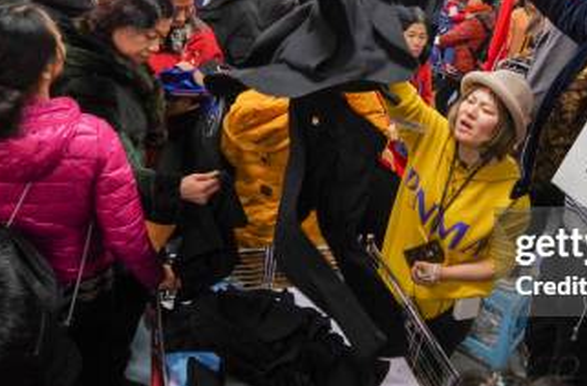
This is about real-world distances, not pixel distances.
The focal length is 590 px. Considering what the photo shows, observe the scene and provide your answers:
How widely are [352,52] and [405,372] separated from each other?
91 cm

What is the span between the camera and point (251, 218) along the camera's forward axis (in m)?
2.07

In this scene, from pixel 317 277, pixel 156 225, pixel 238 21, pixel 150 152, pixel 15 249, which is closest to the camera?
pixel 317 277

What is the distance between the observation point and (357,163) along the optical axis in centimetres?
132

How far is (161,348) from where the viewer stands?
1630 mm

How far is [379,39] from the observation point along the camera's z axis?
1.13m

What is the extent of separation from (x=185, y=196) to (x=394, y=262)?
2.18 ft

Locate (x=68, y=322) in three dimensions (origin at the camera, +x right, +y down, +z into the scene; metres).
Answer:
(-0.67, 0.39, 1.99)

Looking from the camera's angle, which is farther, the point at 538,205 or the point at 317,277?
the point at 538,205

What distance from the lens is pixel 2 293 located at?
1420mm

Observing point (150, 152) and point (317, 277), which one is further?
point (150, 152)

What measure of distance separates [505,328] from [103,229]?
1.78 metres

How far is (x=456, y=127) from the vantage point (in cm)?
170

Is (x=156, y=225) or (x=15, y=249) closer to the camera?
(x=15, y=249)

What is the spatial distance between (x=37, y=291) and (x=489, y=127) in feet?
3.98

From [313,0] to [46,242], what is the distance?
117 cm

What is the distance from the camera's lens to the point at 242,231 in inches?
81.1

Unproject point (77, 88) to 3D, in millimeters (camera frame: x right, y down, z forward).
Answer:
(-715, -360, 2109)

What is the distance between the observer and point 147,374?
2.98m

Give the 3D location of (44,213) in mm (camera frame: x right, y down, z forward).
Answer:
(-690, 49, 1821)

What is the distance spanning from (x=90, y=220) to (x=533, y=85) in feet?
5.20

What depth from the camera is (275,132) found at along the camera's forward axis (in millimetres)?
1943

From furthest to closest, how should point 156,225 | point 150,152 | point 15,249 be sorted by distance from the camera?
1. point 150,152
2. point 156,225
3. point 15,249
